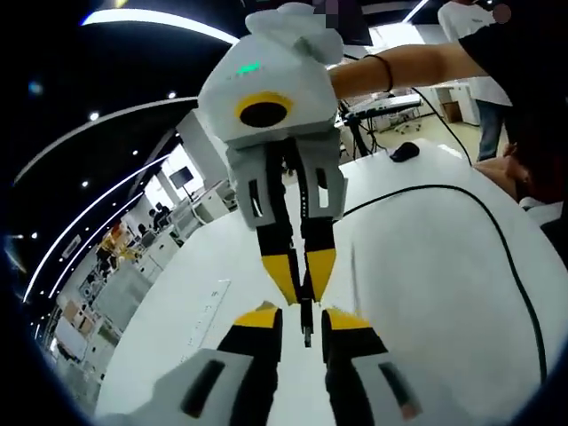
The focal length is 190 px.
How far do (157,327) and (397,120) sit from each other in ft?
15.162

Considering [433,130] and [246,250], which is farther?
[433,130]

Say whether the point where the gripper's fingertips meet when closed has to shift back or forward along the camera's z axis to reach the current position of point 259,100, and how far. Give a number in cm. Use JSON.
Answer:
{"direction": "back", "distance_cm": 5.7}

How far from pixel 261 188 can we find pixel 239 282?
11.45 inches

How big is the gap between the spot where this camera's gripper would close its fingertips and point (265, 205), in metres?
0.063

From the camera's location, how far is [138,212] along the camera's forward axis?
4.760m

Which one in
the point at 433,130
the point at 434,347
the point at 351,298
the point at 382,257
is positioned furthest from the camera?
the point at 433,130

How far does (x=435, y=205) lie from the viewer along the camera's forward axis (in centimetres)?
25.3

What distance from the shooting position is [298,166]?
135mm

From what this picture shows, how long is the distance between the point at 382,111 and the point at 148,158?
19.750 feet

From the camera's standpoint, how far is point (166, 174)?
499.5 centimetres

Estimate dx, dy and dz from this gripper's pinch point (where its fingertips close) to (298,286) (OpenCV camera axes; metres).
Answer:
(0.002, 0.001, 0.013)

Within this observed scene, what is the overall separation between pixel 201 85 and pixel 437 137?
4563mm

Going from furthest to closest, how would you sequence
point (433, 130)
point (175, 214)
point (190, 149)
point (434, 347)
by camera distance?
point (190, 149) → point (433, 130) → point (175, 214) → point (434, 347)

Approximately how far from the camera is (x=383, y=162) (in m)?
0.486

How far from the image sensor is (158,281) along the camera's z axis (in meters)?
0.633

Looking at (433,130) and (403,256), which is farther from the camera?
(433,130)

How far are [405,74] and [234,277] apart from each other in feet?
1.579

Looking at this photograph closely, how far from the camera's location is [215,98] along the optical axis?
2.47 inches

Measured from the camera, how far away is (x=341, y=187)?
12.4cm

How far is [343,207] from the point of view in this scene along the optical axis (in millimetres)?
126

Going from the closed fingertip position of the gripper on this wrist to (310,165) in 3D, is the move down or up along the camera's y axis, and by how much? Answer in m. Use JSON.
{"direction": "up", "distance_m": 0.087}

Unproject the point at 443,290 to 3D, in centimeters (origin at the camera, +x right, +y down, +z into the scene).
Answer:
(15.8, 7.8, 14.8)

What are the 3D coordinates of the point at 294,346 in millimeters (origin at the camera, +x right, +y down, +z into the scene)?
(-6, 155, 189)

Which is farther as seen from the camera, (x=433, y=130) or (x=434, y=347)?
(x=433, y=130)

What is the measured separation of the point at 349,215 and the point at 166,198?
665.4 centimetres

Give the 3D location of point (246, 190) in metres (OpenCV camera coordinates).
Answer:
(-0.038, -0.020, 0.129)
